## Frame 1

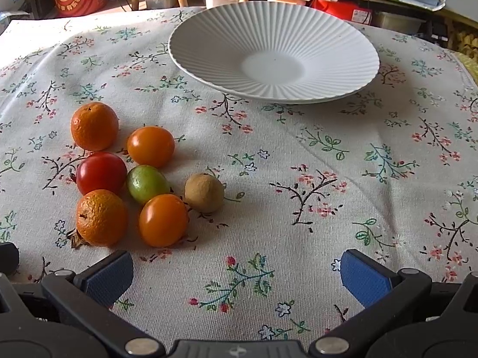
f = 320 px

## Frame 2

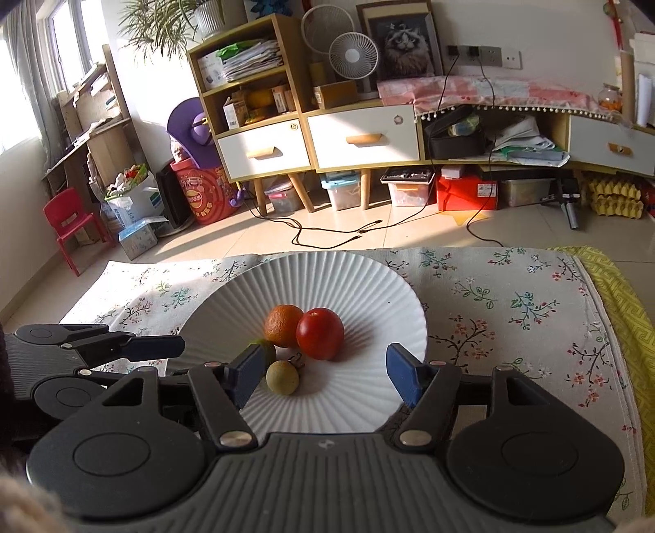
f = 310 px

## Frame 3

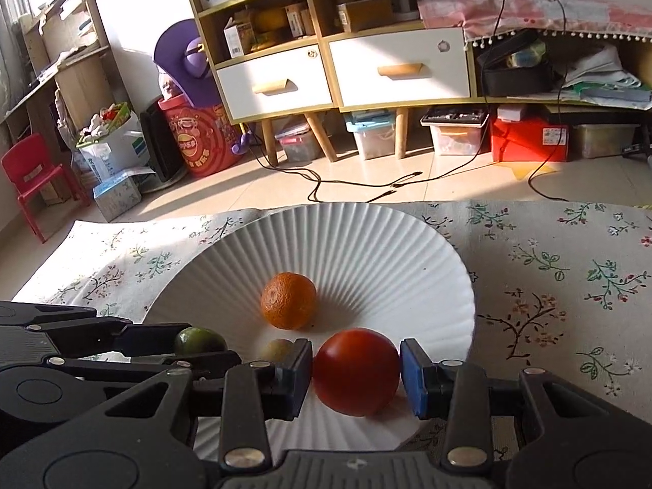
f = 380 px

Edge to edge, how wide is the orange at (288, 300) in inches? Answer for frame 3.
About 1.4 inches, judging by the image.
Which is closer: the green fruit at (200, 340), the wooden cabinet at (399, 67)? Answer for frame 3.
Should be the green fruit.
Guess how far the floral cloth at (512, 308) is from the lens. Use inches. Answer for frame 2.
Roughly 9.3 inches.
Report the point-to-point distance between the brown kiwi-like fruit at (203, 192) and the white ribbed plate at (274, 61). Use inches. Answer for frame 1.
Just about 7.9 inches.
